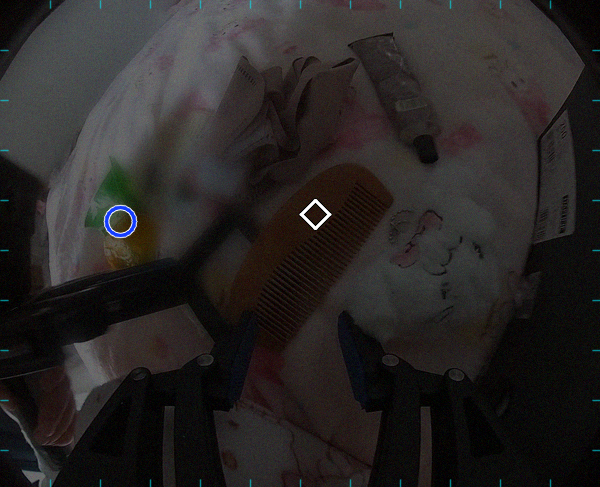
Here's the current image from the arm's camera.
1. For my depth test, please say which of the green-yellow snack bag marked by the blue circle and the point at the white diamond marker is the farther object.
green-yellow snack bag marked by the blue circle
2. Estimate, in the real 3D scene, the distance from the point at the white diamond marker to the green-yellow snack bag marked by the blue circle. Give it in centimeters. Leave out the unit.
18.0
